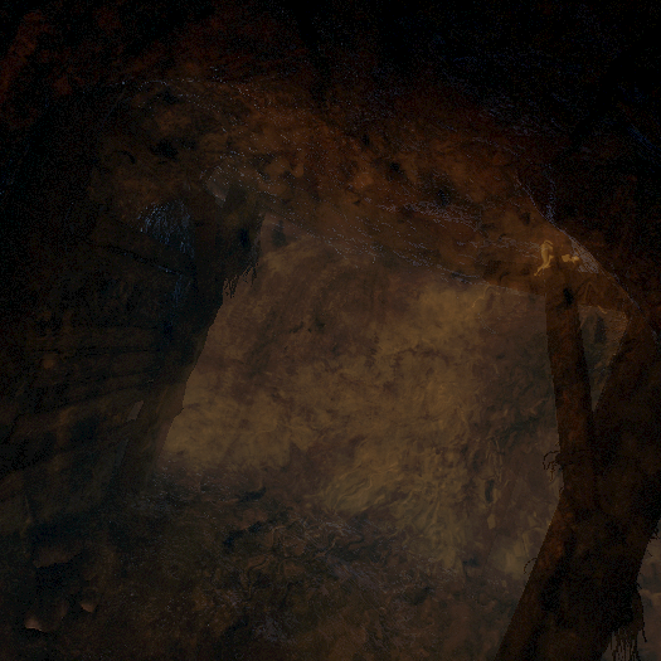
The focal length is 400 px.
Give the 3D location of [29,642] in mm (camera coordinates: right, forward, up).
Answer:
(-2391, 3332, -2491)

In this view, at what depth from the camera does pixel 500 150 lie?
2439 millimetres

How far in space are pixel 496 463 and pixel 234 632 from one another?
17.7 feet

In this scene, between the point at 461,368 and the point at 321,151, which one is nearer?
the point at 321,151

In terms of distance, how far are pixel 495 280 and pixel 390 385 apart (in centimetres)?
408

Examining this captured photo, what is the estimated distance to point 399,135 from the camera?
2838 mm

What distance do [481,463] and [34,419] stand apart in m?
6.83

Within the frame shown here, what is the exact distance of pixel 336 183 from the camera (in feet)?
12.6

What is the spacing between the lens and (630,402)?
8.45 feet

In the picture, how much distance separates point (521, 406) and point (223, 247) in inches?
227

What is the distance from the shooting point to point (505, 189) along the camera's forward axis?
2871 millimetres

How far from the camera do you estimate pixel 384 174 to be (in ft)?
11.1

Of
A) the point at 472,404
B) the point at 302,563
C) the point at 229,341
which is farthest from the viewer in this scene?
the point at 229,341

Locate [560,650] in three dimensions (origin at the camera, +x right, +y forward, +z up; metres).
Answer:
(1.44, 2.43, -1.99)

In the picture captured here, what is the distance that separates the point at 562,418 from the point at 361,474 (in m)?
5.39

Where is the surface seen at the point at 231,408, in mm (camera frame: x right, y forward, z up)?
(-1884, 7795, -1492)

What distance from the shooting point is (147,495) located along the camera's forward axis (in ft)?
18.8

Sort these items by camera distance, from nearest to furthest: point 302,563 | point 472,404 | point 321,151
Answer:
point 321,151
point 302,563
point 472,404

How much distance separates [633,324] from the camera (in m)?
2.69

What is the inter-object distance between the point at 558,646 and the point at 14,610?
13.9 feet

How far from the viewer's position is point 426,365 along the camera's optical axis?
7.37 meters

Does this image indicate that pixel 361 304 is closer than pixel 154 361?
No

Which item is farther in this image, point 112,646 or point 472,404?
point 472,404
